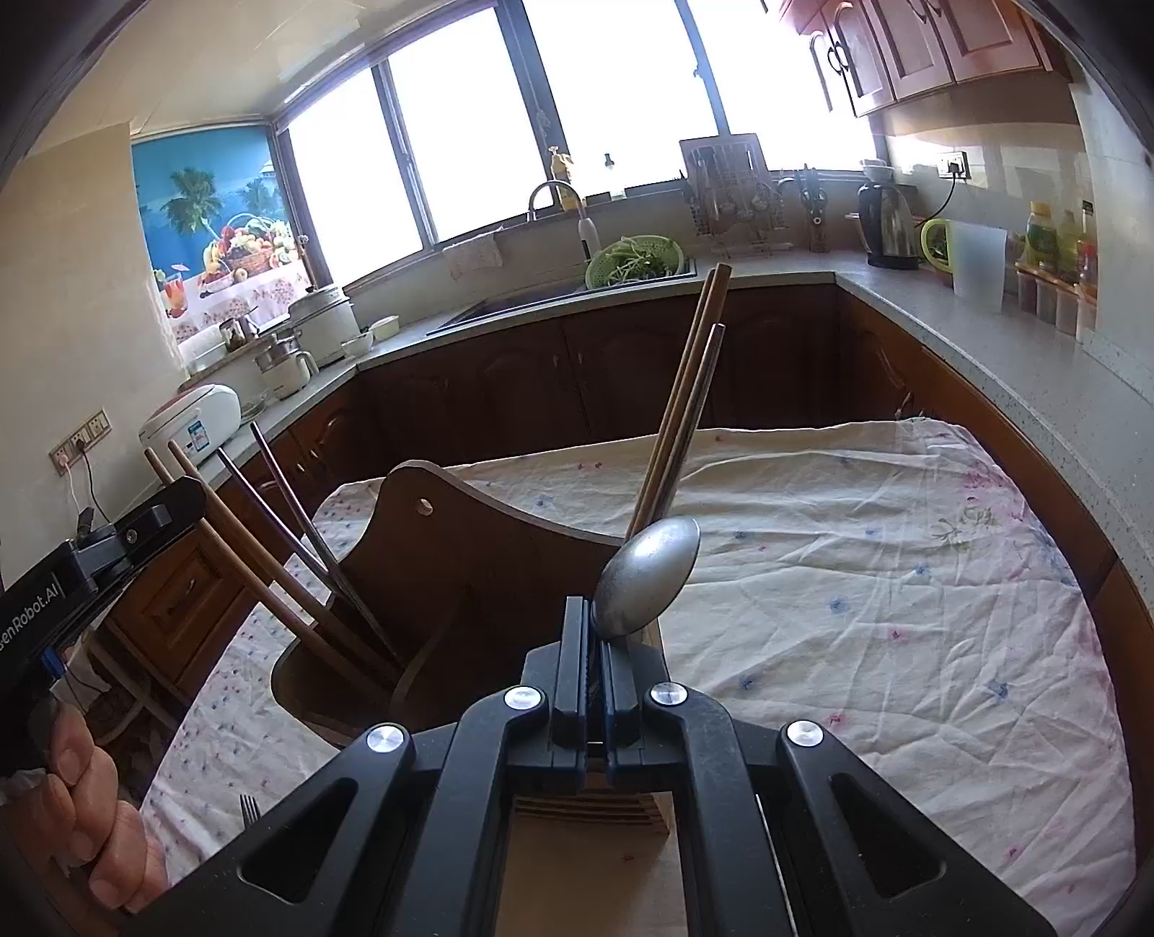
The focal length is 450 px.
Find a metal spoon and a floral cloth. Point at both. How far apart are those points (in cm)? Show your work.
Metal spoon: pixel (650, 577), depth ≈ 9.9 cm
Floral cloth: pixel (902, 577), depth ≈ 25.2 cm
Gap across the image ≈ 21.3 cm
Depth gap = 25.2 - 9.9 = 15.3 cm
Distance = √(gap across the image² + depth gap²) = √(21.3² + 15.3²) = 26.2 cm
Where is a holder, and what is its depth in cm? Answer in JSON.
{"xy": [462, 577], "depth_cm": 16.0}
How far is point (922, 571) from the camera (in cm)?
24.9
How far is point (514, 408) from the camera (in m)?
1.286
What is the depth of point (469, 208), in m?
1.603
